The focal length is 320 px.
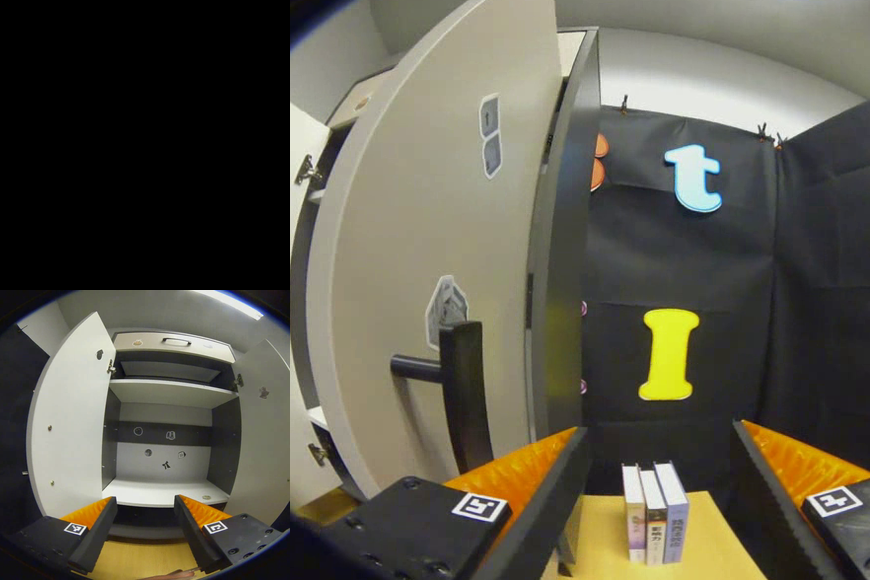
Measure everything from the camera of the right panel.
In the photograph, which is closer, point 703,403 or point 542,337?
point 542,337

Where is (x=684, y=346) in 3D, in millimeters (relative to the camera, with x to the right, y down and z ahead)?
(323, 207, 944)

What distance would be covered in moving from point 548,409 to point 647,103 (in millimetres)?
1194

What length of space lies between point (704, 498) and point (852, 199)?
1.059 meters

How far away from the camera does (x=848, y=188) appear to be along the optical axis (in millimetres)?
614

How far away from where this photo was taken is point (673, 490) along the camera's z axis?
17.27 inches

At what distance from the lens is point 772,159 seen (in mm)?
985

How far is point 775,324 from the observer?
925mm

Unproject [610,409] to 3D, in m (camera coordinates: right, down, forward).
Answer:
(0.083, 0.427, 0.935)

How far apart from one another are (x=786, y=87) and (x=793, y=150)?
27.51 inches

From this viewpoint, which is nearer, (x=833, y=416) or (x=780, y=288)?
(x=833, y=416)

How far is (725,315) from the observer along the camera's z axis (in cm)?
95.3

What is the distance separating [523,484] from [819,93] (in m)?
2.190

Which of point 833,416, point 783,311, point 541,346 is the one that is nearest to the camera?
point 541,346

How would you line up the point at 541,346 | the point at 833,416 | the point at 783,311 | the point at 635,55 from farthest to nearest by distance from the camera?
1. the point at 635,55
2. the point at 783,311
3. the point at 833,416
4. the point at 541,346

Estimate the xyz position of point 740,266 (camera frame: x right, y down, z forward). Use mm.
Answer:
(535, -89, 959)

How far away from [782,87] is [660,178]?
1.079 m

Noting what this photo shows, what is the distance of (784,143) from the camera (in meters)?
0.934

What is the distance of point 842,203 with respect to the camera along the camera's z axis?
2.107 ft

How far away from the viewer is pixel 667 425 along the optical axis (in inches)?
36.75

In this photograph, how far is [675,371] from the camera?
0.941m

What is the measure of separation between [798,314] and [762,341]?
0.187m

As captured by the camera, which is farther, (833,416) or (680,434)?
(680,434)
